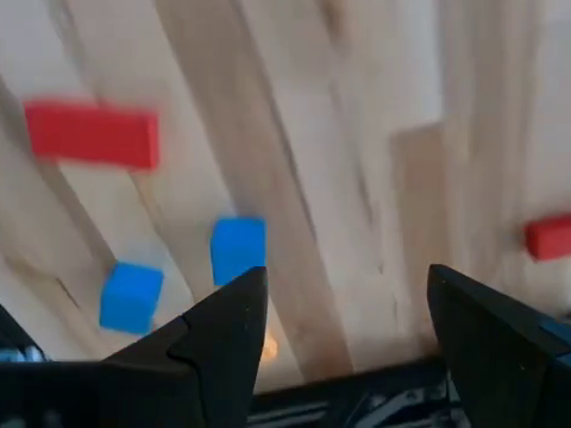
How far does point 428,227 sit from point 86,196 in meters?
0.22

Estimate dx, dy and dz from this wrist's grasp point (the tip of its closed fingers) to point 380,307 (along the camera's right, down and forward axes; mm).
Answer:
(53, 52, 182)

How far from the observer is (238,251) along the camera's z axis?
22.6cm

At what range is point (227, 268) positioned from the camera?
231mm

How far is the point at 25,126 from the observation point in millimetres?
221

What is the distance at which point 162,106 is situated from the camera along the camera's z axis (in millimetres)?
215

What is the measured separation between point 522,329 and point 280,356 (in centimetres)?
27.1

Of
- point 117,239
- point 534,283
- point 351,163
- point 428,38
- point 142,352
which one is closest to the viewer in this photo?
point 142,352

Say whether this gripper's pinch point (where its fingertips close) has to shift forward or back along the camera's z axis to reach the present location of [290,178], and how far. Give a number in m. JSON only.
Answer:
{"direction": "forward", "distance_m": 0.128}

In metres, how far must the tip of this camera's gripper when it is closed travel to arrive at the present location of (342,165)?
0.13

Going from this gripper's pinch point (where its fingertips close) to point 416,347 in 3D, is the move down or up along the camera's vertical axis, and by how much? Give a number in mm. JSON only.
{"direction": "down", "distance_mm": 92}

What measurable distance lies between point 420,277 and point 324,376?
4.93 inches

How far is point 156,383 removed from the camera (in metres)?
0.05

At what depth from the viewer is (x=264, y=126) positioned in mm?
220

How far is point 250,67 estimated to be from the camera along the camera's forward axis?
0.669 ft

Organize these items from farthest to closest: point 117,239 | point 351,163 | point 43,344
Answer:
point 43,344 > point 117,239 > point 351,163

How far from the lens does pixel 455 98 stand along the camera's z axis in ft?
0.69

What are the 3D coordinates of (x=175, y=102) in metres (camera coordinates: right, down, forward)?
(-0.059, -0.060, 0.213)

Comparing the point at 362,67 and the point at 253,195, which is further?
the point at 253,195

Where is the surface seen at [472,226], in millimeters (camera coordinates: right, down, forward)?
(128, 9, 253)

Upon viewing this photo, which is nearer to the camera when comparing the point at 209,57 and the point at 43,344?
the point at 209,57

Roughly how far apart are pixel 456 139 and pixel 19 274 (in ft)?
0.97

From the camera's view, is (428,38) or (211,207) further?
(211,207)

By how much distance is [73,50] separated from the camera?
7.91 inches

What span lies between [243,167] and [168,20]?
8.4cm

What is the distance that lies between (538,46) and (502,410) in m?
0.20

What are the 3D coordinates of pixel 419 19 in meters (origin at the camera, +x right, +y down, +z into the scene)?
(0.068, -0.099, 0.191)
